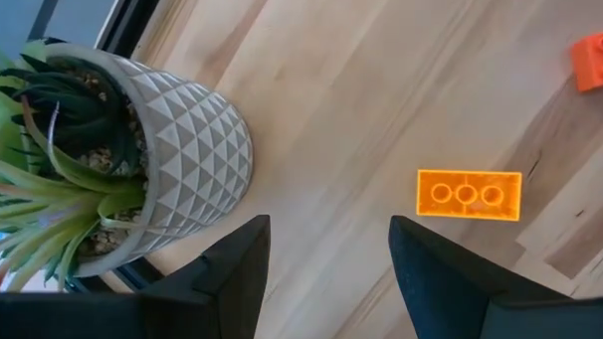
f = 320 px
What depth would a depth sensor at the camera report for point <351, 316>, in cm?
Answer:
26 centimeters, roughly.
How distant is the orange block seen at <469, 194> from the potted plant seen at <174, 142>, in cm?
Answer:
Estimated: 19 centimeters.
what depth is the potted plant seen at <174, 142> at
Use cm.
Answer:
The depth is 17 centimeters.
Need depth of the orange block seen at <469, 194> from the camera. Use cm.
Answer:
21 centimeters from the camera.
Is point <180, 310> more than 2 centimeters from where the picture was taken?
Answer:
yes
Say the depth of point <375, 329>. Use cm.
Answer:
25 centimeters or so.
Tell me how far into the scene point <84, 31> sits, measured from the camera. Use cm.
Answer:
Estimated at 31 centimeters.
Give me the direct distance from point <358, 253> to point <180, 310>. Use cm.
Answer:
About 22 centimeters.
